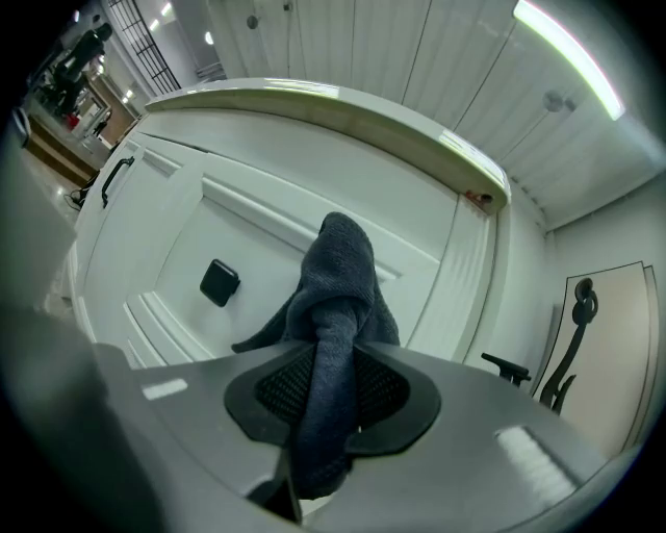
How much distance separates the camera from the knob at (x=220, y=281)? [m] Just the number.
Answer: 0.100
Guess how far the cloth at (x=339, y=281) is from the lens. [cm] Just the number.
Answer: 10.0
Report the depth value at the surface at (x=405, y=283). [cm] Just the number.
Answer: 11.2
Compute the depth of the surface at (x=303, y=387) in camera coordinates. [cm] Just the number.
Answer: 8.0
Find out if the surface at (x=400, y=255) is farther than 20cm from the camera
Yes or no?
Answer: No
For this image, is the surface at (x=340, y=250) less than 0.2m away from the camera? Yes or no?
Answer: Yes
